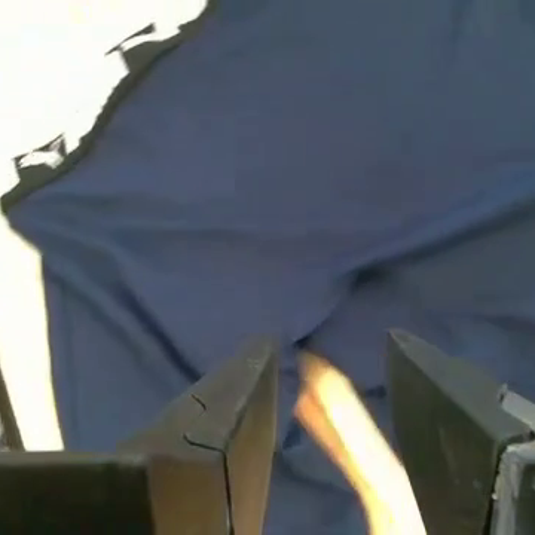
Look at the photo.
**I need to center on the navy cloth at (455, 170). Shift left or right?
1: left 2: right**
2

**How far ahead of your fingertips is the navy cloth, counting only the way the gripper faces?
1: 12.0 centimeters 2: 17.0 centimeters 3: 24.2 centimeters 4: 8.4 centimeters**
1

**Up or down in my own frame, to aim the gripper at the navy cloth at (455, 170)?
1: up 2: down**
1

